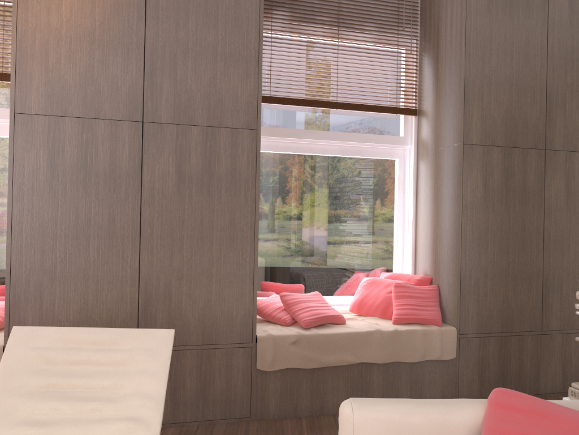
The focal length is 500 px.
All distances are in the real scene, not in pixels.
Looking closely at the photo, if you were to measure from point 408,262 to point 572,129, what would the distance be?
156 cm

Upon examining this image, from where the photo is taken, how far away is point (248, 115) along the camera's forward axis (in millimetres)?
3092

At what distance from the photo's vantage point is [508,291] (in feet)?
11.7

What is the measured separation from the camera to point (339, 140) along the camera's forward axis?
154 inches

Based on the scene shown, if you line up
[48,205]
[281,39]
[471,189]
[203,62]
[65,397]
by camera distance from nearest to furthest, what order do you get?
[65,397]
[48,205]
[203,62]
[471,189]
[281,39]

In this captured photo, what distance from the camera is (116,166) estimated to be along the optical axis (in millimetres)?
2896

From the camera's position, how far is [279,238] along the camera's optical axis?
3883 mm

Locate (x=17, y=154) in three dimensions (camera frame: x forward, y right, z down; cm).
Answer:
(276, -150, -34)

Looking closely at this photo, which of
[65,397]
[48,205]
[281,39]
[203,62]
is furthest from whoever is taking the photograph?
[281,39]

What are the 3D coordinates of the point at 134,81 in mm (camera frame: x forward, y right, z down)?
(2920, -904, -792)

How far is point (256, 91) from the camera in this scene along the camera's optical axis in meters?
3.11

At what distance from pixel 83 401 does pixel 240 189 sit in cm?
149

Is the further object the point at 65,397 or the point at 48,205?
the point at 48,205

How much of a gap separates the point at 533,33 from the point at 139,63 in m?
2.76

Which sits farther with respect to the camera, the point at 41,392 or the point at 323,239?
the point at 323,239

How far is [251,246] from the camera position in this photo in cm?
310

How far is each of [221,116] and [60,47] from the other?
0.97 m

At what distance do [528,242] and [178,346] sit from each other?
8.30ft

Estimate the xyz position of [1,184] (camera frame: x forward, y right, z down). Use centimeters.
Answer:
(339, -195, -22)

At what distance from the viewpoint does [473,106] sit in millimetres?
3497

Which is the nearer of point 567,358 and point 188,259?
point 188,259

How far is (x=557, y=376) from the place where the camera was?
145 inches

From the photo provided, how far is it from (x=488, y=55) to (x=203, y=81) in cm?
201
